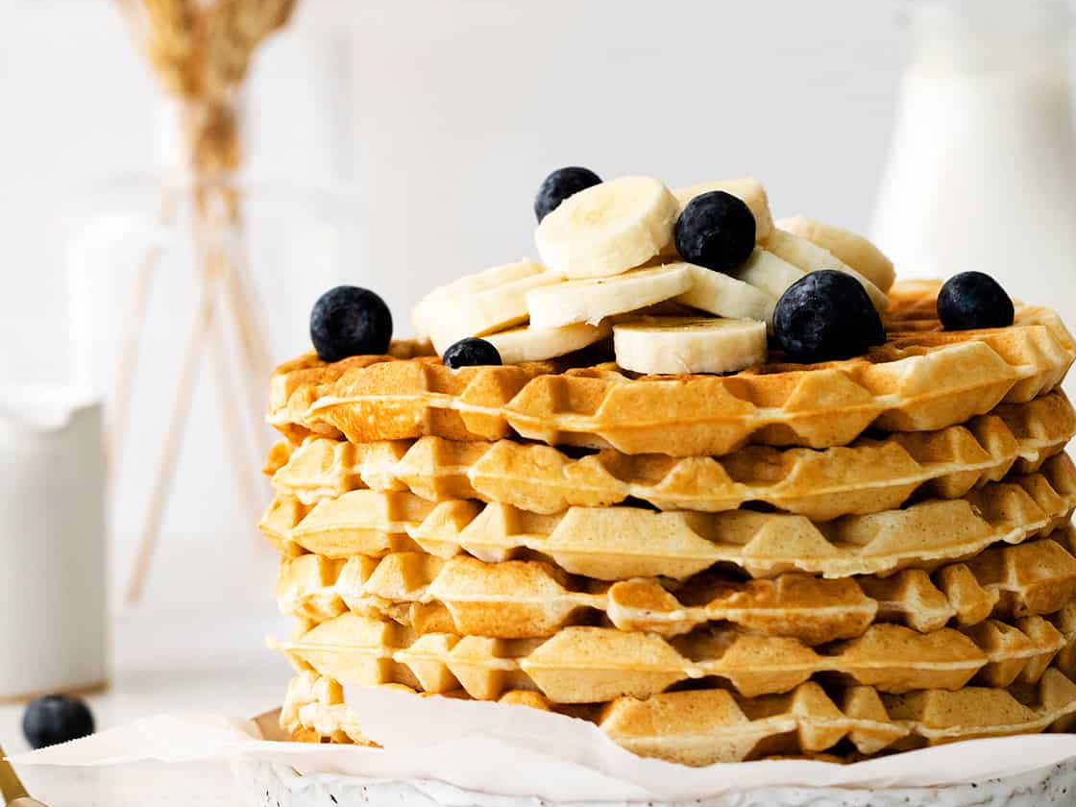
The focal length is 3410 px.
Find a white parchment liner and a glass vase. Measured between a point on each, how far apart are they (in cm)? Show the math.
White parchment liner: at (535, 752), depth ≈ 61.2 cm
Glass vase: at (207, 321), depth ≈ 93.6 cm
Offset across the image ≈ 12.3 cm
Depth offset = 93.6 − 61.2 = 32.4 cm
Straight-line distance = √(offset across the image² + depth offset²) = √(12.3² + 32.4²) = 34.7 cm
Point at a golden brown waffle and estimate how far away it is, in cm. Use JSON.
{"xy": [684, 528], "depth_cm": 61.3}
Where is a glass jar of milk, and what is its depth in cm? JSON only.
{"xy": [1007, 187], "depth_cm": 91.4}
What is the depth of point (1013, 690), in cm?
64.1
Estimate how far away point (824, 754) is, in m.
0.619
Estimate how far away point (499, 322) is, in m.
0.650
